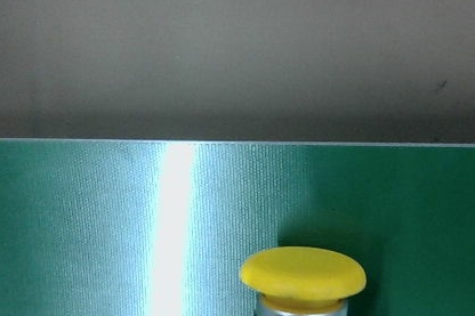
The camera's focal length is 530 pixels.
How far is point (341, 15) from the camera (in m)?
0.241
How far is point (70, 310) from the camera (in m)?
0.202
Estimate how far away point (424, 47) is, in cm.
23.7
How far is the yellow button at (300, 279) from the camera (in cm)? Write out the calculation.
True size ~ 4.0 cm
Endpoints: (241, 279), (365, 279)
Apparent size = 365 - 241 = 124 px
Distance from the camera = focal length * true size / apparent size = 530 * 4.0 / 124 = 17.1 cm
